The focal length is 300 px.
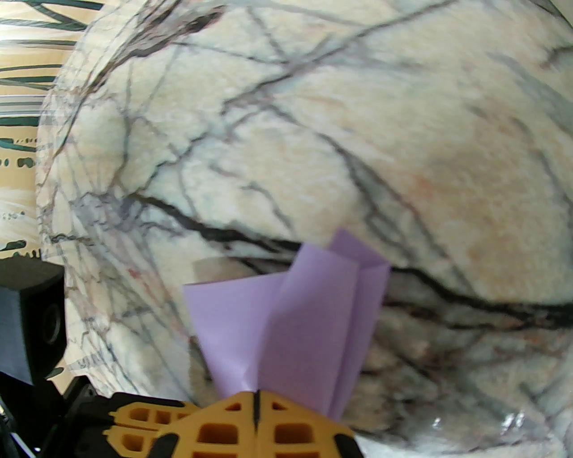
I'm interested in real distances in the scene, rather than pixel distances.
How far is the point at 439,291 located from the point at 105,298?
0.22 m

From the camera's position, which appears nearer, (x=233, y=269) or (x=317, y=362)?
(x=317, y=362)

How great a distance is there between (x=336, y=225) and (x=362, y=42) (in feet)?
0.18

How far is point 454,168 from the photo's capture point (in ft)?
0.19

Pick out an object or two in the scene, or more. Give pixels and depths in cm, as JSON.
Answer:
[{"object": "paper plane", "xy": [291, 322], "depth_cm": 8.7}]

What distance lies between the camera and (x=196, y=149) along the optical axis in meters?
0.12

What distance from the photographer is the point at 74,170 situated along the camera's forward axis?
9.15 inches

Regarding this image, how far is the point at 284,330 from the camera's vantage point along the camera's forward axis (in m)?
0.09

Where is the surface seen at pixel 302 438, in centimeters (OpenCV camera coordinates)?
(1.2, 5.7, 6.8)

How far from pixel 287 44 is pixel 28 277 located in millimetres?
125

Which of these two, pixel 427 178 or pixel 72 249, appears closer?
pixel 427 178

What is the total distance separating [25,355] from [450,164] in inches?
5.69

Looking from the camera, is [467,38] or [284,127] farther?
[284,127]

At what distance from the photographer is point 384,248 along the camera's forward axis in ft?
0.24

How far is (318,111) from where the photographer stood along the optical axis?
0.263 ft

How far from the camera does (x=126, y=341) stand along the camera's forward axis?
192 millimetres

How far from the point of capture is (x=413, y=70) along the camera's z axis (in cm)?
6.0

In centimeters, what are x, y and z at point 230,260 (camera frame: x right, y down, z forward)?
(-1.1, 1.0, 11.0)
